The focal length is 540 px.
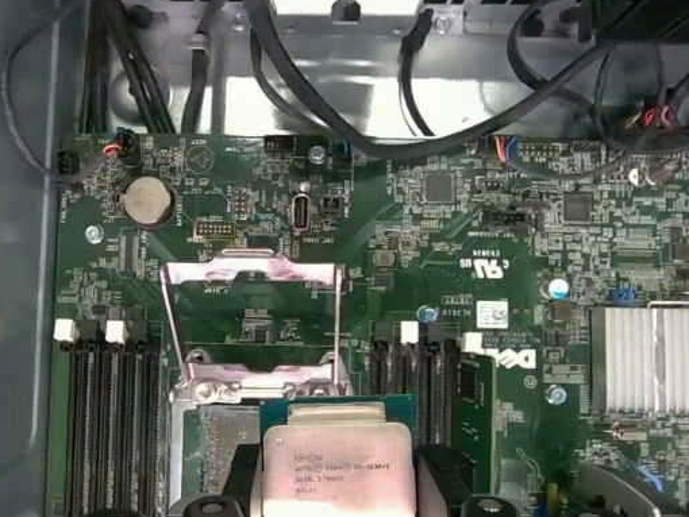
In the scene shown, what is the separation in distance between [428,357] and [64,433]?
15.4cm

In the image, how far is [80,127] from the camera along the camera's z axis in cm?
23.6

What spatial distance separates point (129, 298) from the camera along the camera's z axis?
22.1 centimetres

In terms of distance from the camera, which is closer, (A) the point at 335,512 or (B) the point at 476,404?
(A) the point at 335,512

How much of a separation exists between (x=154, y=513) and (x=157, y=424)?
3.6cm

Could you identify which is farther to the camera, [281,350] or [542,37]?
[542,37]

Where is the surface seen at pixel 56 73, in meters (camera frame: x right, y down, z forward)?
(-0.124, -0.079, 0.221)

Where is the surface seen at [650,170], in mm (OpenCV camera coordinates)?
(129, -37, 235)

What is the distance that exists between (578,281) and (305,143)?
5.06 inches

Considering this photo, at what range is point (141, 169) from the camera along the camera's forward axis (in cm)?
22.5

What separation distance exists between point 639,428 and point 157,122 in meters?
0.244

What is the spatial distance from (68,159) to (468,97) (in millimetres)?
177

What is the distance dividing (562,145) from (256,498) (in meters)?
0.188

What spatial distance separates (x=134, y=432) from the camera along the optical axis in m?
0.216

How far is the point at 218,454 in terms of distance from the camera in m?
0.214

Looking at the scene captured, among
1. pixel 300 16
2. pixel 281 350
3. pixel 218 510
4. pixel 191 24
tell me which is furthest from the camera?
pixel 191 24

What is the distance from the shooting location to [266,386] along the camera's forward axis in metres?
0.212

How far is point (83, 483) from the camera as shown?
8.36 inches

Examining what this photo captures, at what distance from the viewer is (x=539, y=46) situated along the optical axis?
25.2 cm

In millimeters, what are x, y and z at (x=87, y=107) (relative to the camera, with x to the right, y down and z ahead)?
(-119, -70, 239)

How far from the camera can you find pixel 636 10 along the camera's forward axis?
0.561 ft

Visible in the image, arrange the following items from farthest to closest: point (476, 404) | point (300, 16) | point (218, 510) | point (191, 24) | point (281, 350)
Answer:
point (191, 24) → point (281, 350) → point (476, 404) → point (300, 16) → point (218, 510)

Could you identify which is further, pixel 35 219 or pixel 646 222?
pixel 646 222
